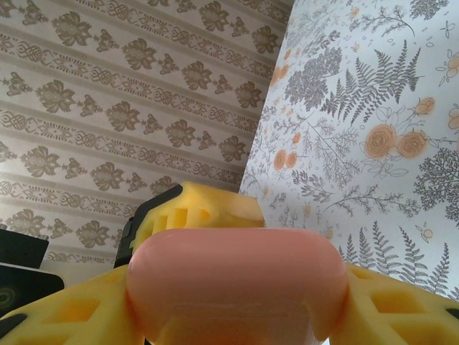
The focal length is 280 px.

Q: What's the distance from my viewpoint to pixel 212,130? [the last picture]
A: 698 millimeters or so.
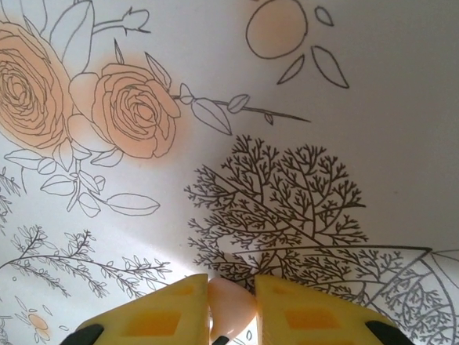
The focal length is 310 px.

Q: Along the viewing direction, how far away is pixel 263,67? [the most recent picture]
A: Its depth is about 65 millimeters.
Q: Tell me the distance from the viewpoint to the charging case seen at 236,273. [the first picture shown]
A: Depth: 65 millimeters.
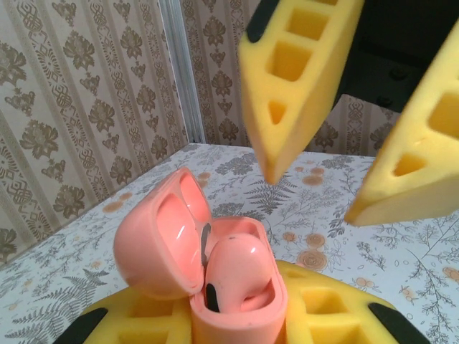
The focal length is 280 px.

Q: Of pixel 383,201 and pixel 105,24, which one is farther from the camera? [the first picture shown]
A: Pixel 105,24 is further.
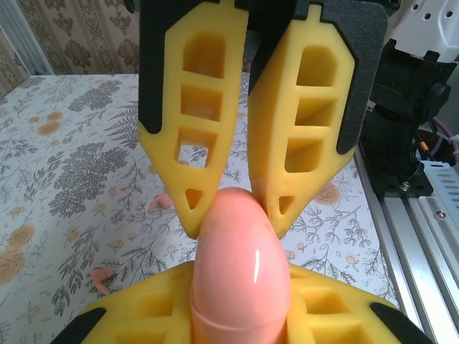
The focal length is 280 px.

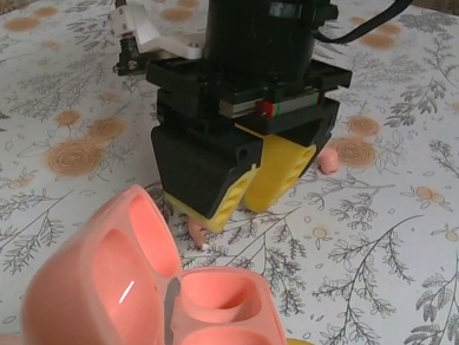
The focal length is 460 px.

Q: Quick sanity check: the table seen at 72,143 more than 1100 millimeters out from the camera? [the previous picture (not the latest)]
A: no
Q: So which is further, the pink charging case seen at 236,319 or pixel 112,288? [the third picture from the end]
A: I'd go with pixel 112,288.
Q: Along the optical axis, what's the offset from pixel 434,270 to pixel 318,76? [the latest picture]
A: Close to -38 millimeters.
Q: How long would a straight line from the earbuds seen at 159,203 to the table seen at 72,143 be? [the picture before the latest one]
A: Estimated: 228 millimeters.
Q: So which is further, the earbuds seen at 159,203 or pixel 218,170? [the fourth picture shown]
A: The earbuds seen at 159,203 are more distant.
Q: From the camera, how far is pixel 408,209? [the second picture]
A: Around 67 millimeters.
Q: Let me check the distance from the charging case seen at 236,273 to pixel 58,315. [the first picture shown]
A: Somewhere around 42 millimeters.
